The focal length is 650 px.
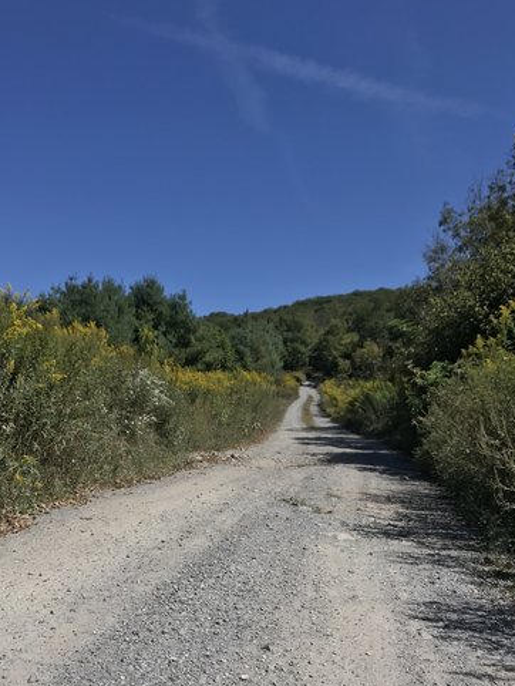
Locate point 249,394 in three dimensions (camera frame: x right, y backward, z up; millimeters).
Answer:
(-335, -27741, -2213)

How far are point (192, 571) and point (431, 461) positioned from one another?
389 inches

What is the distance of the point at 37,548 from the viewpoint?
6728 mm

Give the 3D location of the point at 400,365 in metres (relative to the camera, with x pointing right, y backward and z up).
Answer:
(5.08, -23.28, -0.79)

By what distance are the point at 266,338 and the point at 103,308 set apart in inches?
1503

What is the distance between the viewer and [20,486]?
8.27m

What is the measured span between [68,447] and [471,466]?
19.8 feet

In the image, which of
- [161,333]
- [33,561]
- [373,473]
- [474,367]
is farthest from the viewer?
[161,333]

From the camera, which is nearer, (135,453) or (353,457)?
(135,453)

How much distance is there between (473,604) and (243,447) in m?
17.0

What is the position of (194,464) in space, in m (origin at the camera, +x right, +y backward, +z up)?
(-1.53, -15.68, -2.93)

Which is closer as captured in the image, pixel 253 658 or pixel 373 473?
pixel 253 658

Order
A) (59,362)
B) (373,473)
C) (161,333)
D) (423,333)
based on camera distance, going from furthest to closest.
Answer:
1. (161,333)
2. (423,333)
3. (373,473)
4. (59,362)

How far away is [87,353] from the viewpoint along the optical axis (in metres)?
10.9

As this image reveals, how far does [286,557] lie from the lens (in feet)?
22.1

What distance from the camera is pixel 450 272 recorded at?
27668 millimetres

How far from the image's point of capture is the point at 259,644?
14.2ft

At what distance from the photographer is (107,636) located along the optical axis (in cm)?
440

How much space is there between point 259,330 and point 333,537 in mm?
60642

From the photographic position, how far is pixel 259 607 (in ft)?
16.7

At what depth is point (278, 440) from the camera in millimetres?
26825

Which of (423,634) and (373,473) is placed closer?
(423,634)

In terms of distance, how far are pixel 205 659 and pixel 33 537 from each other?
3.85 metres
